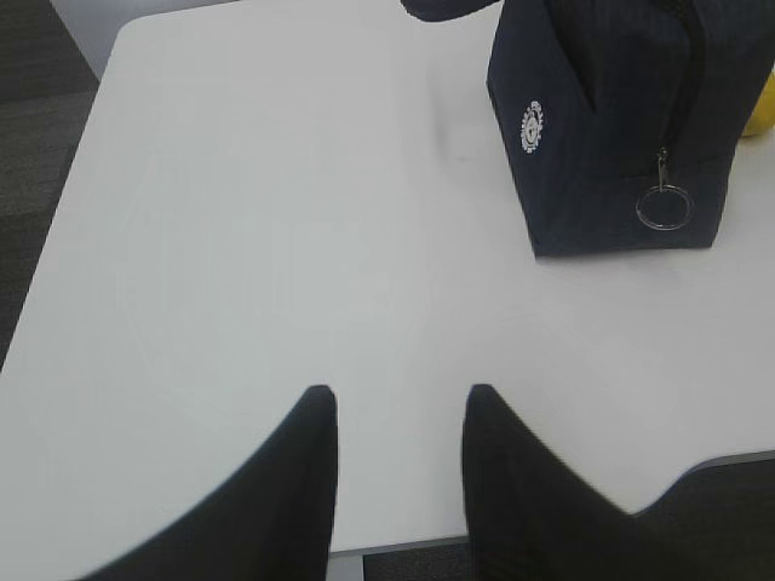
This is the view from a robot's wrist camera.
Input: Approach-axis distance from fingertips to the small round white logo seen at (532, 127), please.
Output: 25.0 cm more.
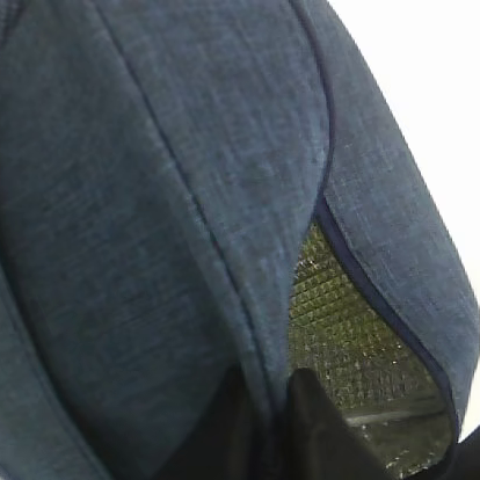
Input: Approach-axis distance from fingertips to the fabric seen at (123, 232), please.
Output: 0.5 cm more.
